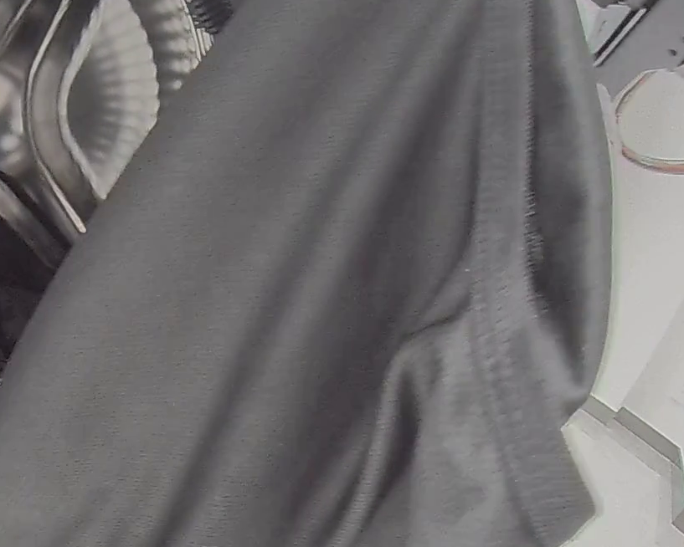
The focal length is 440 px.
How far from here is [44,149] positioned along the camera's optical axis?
0.366 m

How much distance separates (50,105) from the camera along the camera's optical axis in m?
0.353

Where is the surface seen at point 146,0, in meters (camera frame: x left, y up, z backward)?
(0.190, 0.297, -0.398)

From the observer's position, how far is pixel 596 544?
3.122ft

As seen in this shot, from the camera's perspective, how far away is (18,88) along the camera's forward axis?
32.1cm

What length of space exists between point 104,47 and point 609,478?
6.099 ft

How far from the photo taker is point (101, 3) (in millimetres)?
360

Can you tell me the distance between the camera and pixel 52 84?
0.346 m

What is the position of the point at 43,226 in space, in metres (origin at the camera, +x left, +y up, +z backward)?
(0.311, 0.061, -0.397)

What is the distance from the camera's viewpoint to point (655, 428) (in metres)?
1.972

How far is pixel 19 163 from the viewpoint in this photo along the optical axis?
353 millimetres

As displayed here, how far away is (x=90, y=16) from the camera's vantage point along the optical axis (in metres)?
0.355

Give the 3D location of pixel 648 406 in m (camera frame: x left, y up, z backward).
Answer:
(-1.609, -0.608, -1.985)
